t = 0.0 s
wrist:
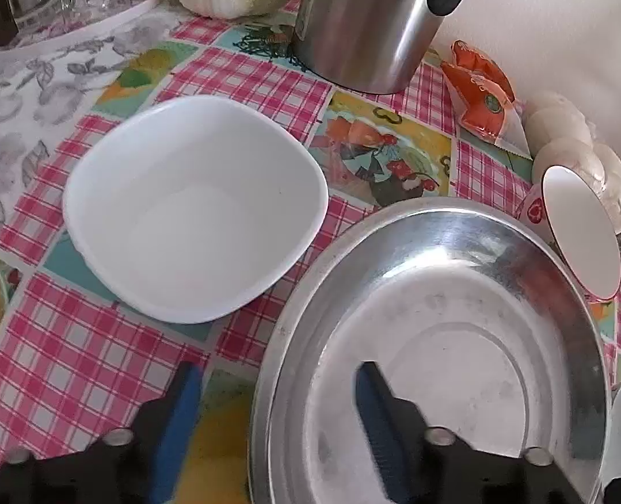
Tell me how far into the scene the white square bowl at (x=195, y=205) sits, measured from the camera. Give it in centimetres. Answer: 20.5 centimetres
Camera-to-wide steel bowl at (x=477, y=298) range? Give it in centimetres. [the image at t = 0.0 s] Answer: 19.7 centimetres
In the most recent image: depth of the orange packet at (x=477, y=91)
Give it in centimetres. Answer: 28.5 centimetres
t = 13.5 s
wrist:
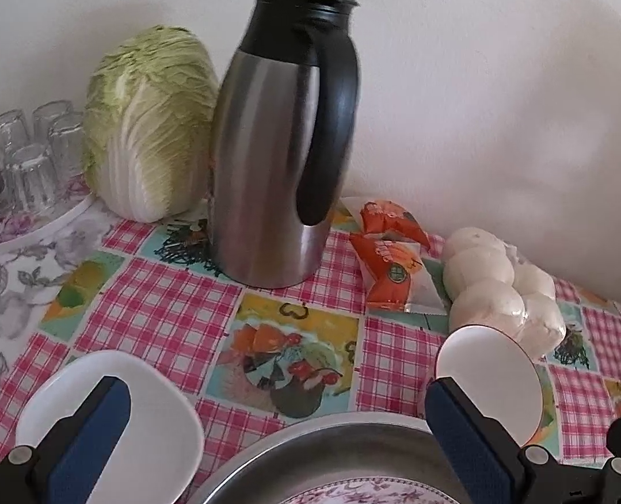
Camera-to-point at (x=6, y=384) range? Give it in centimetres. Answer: 20.0 centimetres
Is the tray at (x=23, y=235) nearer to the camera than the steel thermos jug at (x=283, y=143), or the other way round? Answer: the steel thermos jug
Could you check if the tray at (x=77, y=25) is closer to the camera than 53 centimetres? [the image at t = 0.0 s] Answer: yes
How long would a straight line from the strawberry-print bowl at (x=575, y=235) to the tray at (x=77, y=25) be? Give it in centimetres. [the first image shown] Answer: 53.4 centimetres
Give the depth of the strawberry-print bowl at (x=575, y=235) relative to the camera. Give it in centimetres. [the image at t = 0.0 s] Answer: 25.0 centimetres
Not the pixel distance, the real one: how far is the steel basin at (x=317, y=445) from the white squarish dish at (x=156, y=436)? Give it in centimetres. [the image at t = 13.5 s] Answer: 10.0 centimetres
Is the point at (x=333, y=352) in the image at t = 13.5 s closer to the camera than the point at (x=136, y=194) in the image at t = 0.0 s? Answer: no
